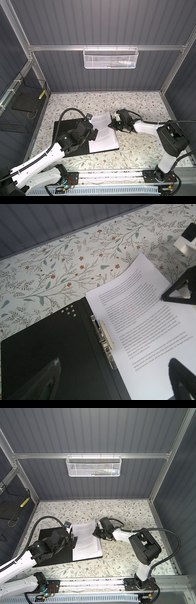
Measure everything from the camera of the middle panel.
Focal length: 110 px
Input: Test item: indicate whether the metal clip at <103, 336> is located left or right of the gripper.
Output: Left
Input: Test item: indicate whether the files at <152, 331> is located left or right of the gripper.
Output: Right
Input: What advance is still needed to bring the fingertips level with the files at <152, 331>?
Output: 15.6 cm
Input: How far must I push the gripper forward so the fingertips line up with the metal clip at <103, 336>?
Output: 15.7 cm
